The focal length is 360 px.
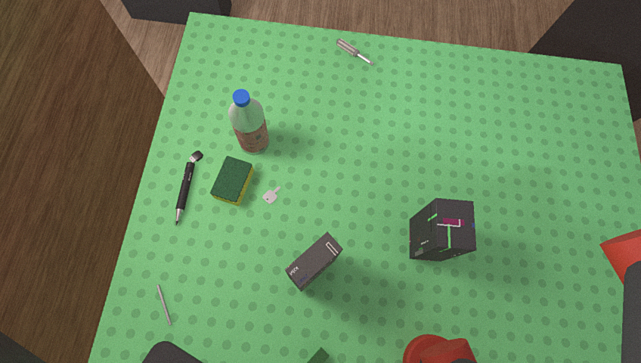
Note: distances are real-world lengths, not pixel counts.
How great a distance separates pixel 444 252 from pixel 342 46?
1.815ft

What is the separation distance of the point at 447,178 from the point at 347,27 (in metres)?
1.27

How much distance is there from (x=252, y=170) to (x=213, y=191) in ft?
0.32

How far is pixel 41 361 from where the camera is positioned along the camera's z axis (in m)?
0.53

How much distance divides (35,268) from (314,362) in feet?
2.22

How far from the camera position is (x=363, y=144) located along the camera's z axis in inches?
32.35

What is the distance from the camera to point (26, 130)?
2.461 ft

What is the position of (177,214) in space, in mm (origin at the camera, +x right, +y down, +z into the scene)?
(-294, 68, 735)

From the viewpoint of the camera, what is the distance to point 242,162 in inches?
29.66

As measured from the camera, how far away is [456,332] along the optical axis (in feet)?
2.29

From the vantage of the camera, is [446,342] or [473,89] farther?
[473,89]

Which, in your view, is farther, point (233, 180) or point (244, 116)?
point (233, 180)

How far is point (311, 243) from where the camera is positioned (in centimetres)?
74.2

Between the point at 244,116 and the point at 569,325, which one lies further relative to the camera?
the point at 569,325

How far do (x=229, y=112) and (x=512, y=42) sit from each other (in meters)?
1.72

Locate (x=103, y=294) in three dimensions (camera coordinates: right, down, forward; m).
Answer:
(-0.674, 0.352, 1.114)

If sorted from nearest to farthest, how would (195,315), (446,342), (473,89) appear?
(446,342), (195,315), (473,89)

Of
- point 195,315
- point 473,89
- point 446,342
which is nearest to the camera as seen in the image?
point 446,342

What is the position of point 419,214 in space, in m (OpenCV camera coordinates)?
(0.193, 0.064, 0.701)

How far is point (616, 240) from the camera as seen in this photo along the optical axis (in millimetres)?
429

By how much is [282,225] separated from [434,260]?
1.054 feet

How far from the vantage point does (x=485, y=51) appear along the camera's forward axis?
3.029 feet

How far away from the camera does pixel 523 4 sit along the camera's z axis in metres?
1.91
